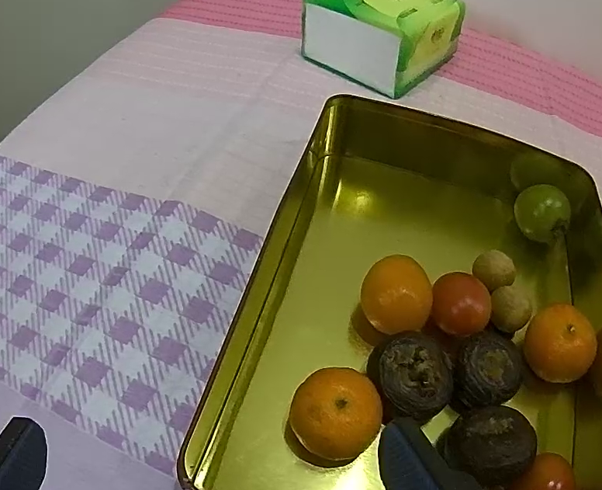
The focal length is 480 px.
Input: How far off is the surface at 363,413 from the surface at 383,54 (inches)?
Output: 10.8 inches.
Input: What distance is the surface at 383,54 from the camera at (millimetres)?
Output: 348 millimetres.
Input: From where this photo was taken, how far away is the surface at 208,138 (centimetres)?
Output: 31.7 centimetres.
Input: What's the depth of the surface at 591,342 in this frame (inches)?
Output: 7.9 inches.
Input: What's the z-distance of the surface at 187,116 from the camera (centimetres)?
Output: 33.5 centimetres.
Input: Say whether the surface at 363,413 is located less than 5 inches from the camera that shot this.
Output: No.
